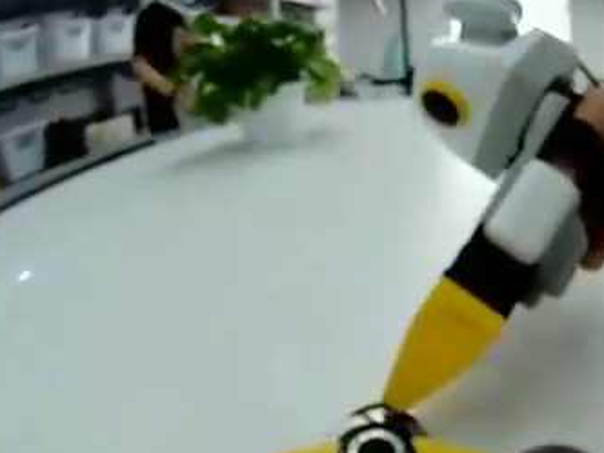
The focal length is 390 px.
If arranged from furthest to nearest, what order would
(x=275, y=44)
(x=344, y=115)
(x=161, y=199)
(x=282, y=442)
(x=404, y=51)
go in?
(x=404, y=51)
(x=344, y=115)
(x=275, y=44)
(x=161, y=199)
(x=282, y=442)

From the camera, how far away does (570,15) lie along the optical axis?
11.301ft

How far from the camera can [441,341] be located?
4.33 inches

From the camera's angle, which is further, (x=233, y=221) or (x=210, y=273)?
(x=233, y=221)

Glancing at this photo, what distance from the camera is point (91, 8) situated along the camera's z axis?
6.804ft

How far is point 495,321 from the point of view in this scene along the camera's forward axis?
0.10 meters

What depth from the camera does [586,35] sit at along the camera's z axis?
341.1 centimetres

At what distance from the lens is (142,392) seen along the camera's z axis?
0.18 m

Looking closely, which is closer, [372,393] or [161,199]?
[372,393]

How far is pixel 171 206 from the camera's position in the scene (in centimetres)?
49.6

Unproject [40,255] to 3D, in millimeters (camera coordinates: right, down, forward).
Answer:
(-336, 26, 412)

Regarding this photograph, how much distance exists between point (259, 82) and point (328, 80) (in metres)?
0.15

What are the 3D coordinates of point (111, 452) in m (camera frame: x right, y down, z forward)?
(-0.094, 0.100, 0.143)

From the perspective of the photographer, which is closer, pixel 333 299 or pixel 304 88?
pixel 333 299

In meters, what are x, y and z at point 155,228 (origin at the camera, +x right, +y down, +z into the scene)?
(-0.168, -0.001, 0.421)

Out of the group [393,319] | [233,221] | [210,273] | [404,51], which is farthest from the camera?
[404,51]

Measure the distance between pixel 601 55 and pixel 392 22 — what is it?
2695 millimetres

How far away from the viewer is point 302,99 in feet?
2.59

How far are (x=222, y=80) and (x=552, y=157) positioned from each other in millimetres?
700

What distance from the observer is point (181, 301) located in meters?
0.26

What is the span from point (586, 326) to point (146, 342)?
26.4 cm

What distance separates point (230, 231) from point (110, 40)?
85.61 inches

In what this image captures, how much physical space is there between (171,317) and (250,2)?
3575 millimetres
